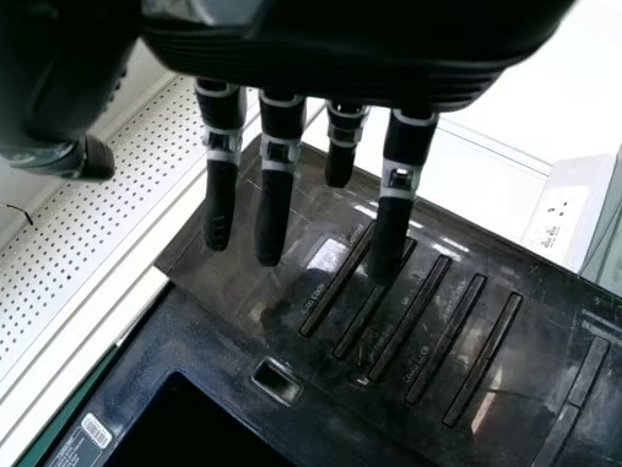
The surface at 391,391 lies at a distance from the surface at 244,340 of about seven centimetres.
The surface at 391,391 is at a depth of eighteen centimetres.
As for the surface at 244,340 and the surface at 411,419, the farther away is the surface at 244,340.
